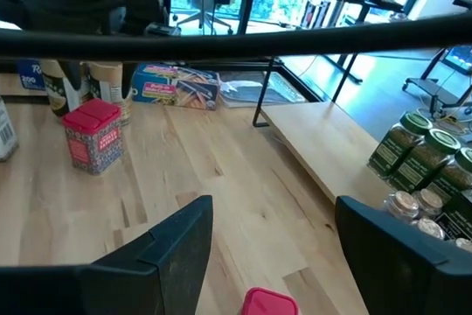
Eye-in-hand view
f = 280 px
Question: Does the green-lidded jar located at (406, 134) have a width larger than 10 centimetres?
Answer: No

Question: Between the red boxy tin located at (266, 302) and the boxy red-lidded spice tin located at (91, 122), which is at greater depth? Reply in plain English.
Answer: Of the red boxy tin located at (266, 302) and the boxy red-lidded spice tin located at (91, 122), the one sitting further away is the boxy red-lidded spice tin.

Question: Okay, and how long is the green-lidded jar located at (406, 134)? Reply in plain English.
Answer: The true length of the green-lidded jar located at (406, 134), not its pixel size, is 11.1 centimetres.

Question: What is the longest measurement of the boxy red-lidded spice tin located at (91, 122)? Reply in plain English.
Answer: At its longest, the boxy red-lidded spice tin located at (91, 122) measures roughly 9.7 centimetres.

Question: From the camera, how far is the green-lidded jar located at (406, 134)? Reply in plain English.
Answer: The distance from the camera to the green-lidded jar located at (406, 134) is 42.6 centimetres.

